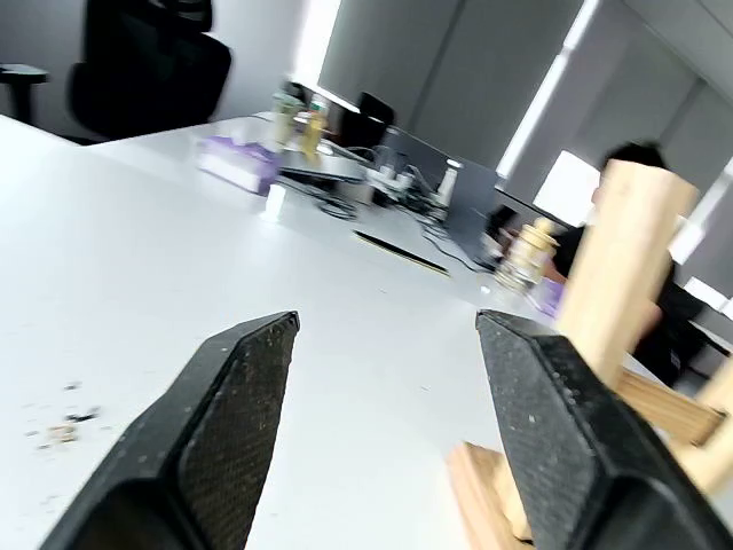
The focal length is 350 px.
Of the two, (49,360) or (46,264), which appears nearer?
(49,360)

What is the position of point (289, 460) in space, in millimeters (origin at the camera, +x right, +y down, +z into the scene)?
(-54, 98, 210)

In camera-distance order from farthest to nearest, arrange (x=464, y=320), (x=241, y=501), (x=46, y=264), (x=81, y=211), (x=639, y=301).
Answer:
1. (x=464, y=320)
2. (x=81, y=211)
3. (x=46, y=264)
4. (x=639, y=301)
5. (x=241, y=501)

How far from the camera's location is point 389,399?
30.3 cm

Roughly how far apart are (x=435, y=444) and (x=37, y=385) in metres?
0.258

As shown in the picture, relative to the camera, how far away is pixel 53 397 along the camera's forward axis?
182mm

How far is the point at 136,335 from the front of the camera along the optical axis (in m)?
0.239

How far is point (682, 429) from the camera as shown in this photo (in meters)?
0.223

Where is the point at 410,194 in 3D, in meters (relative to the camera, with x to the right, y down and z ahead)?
(0.113, -0.358, 1.199)

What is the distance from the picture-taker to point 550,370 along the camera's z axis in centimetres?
6.5

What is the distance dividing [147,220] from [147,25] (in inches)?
56.30

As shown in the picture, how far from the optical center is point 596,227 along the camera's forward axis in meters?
0.190

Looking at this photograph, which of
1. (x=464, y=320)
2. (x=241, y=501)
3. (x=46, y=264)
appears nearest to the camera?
(x=241, y=501)

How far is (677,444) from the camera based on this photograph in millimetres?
233

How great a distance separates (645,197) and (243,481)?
0.194 m

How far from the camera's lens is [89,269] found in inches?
10.61

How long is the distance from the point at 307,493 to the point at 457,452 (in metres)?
0.117

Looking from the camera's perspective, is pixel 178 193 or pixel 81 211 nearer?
pixel 81 211

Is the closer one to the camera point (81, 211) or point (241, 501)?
point (241, 501)

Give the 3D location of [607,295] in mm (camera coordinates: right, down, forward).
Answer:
(114, -1, 173)

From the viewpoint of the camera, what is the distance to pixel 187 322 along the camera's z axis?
27.0 centimetres

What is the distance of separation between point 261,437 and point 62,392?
18.2 centimetres

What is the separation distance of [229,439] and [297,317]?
4.5 cm
